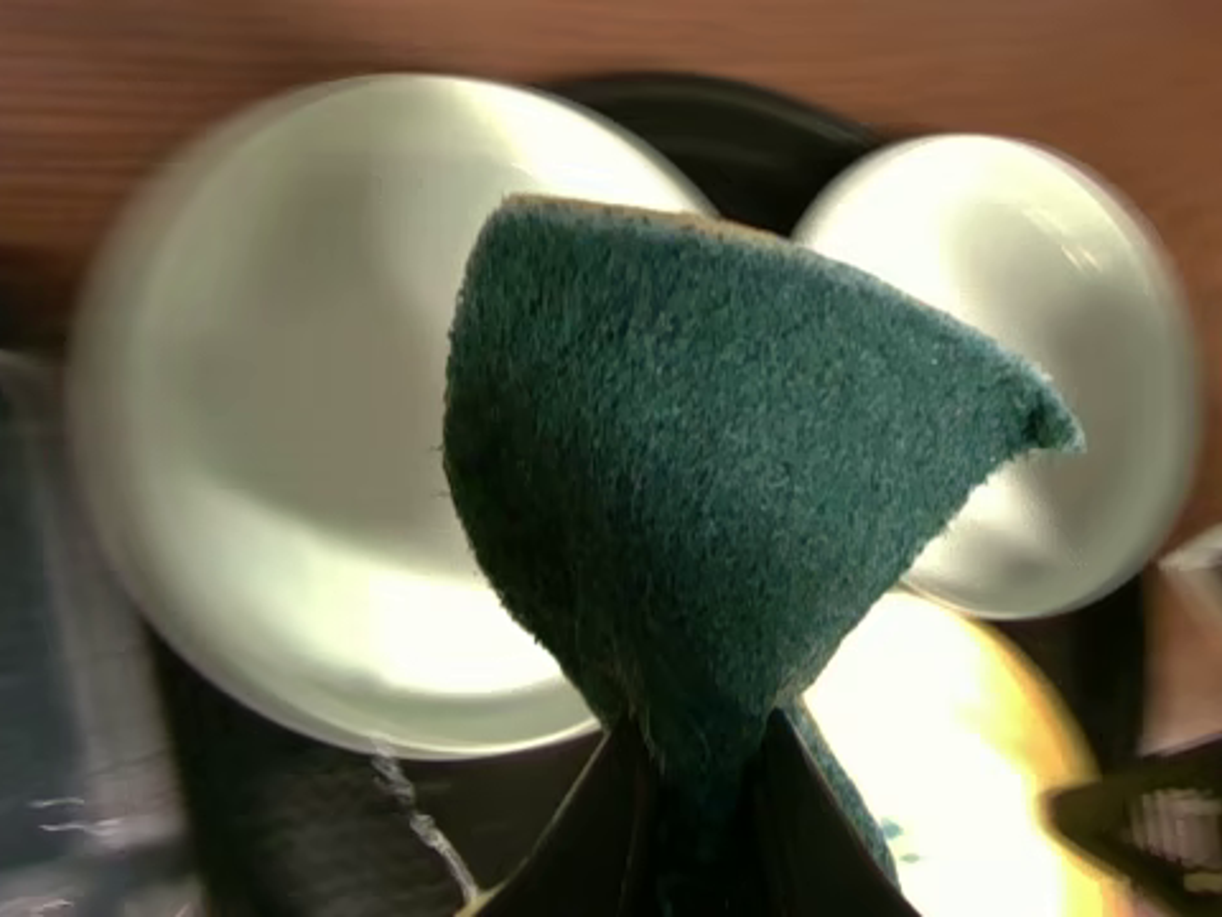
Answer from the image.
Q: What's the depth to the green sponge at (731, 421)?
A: The depth is 83 mm.
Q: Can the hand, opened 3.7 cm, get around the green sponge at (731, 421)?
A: No
